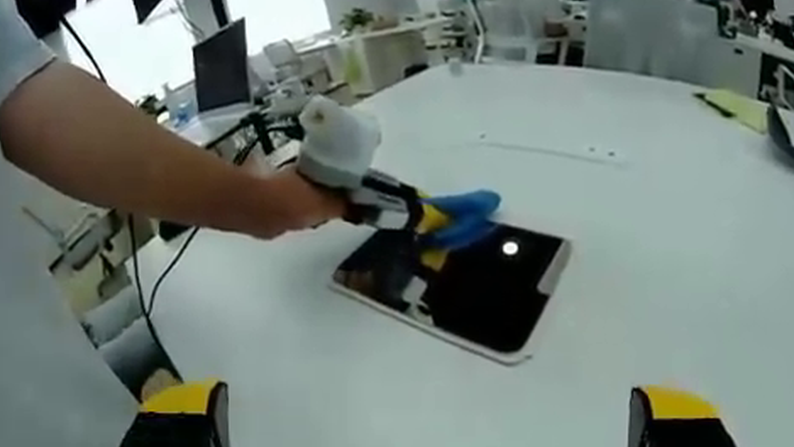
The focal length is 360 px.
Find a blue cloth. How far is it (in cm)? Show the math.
Pixel: (468, 209)
Endpoints: (461, 193), (461, 248)
Size in pixels = 248 - 193 = 55 px
Physical size ≈ 6.3 cm
Distance = focal length * physical size / size in pixels = 360 * 6.3 / 55 = 41.2 cm
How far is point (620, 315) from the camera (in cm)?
27.6
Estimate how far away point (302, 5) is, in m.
4.37
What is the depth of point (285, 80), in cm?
369.8
